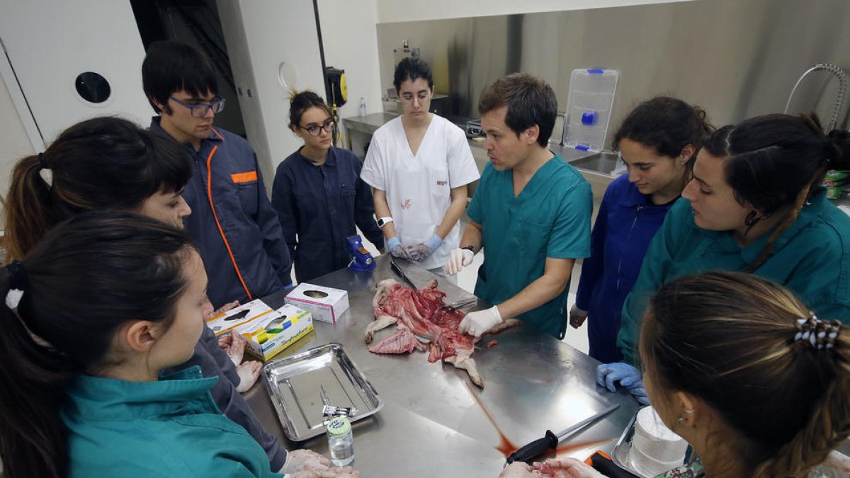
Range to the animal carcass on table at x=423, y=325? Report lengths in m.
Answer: About 1.508m
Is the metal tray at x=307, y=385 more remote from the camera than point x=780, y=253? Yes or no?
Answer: Yes
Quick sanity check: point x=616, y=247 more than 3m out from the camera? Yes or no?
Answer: No
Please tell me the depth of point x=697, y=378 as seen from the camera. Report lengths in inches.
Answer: About 31.2in
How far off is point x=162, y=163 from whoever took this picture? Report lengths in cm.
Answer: About 118.3cm
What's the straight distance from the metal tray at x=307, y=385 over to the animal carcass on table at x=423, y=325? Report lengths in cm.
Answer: About 37.9cm
